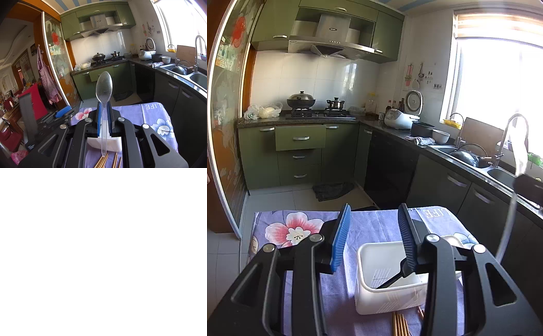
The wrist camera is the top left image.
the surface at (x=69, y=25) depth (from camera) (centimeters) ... 135
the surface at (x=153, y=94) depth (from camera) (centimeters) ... 91
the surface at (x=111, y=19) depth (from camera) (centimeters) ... 164
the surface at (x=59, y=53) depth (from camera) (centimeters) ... 129
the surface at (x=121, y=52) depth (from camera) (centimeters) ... 205
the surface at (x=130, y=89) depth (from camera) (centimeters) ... 187
